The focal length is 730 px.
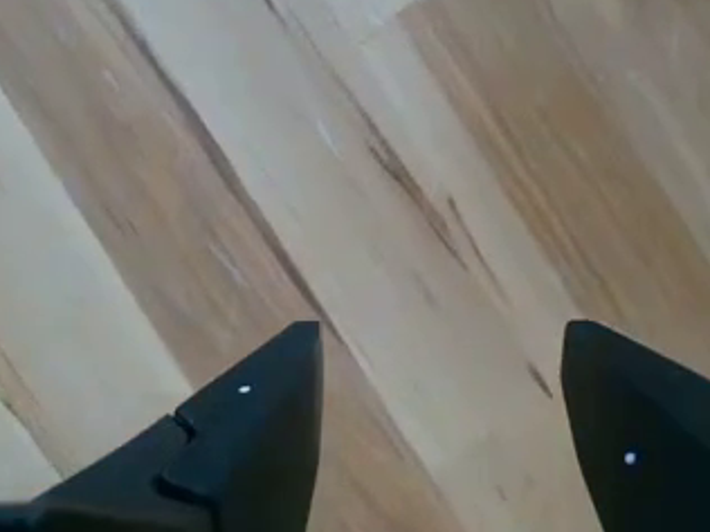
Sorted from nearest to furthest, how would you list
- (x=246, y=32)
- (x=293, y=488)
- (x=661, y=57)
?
(x=293, y=488) → (x=661, y=57) → (x=246, y=32)

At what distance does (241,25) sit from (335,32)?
2.5 centimetres

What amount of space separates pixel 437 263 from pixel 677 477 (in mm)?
111

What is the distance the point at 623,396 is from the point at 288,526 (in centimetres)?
4.1

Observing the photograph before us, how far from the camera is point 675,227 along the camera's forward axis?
167mm

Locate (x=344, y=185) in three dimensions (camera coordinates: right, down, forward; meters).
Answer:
(-0.002, -0.021, 0.184)

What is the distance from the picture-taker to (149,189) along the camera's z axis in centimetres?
19.7

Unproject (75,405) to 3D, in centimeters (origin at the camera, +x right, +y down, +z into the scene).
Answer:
(-8.0, 4.0, 21.5)

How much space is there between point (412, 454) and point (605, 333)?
0.342 ft

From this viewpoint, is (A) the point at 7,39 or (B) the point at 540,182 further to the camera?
(A) the point at 7,39

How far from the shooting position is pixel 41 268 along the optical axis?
0.686ft

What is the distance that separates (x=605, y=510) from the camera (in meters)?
0.092

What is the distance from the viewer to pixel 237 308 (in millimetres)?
197

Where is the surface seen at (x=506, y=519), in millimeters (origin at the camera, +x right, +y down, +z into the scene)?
(39, 65, 190)

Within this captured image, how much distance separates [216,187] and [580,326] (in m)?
0.117

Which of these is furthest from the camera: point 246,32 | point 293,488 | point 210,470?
point 246,32

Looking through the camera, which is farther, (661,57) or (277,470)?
(661,57)

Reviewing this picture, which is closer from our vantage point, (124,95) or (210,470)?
(210,470)

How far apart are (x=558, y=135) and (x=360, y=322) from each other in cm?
6.8

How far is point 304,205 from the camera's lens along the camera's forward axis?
0.615ft

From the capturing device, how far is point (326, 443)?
19.8 cm

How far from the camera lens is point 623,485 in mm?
86

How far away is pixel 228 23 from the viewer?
18.3cm
